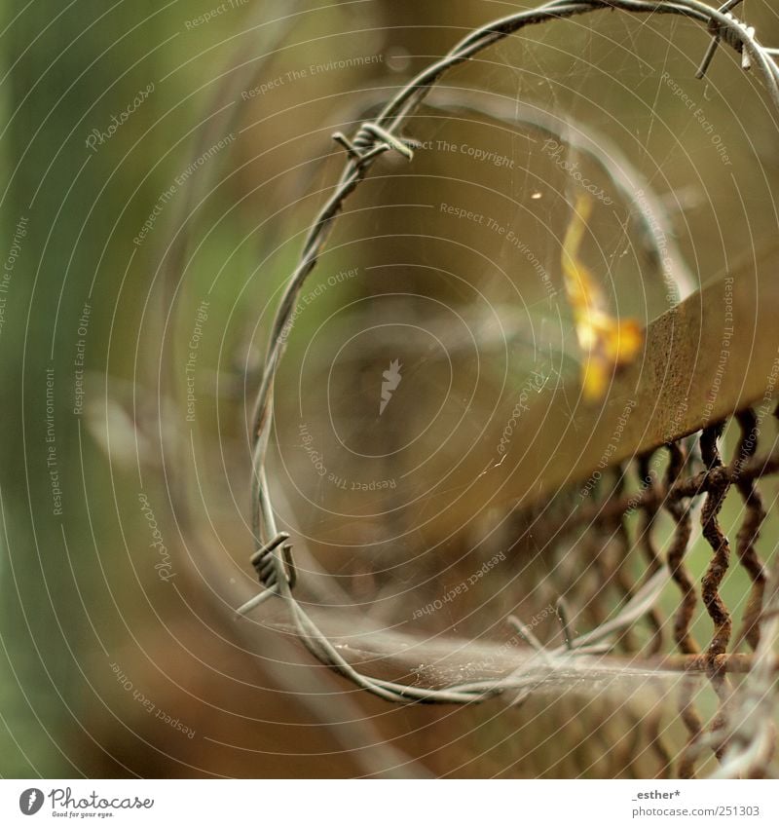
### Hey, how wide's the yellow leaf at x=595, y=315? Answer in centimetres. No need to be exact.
2 centimetres

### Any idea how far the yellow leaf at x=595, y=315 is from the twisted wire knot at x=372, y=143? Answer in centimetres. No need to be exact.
10 centimetres

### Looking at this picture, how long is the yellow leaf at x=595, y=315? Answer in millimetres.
69 millimetres

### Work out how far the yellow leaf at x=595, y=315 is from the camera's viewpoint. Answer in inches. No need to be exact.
15 inches

